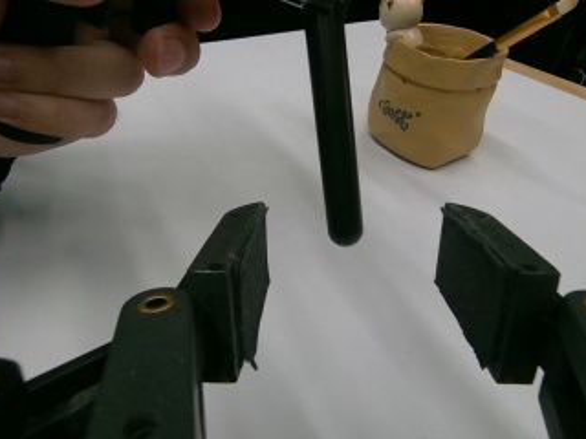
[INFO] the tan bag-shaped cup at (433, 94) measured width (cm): 7.5
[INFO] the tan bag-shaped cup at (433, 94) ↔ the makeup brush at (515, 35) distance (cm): 5.3
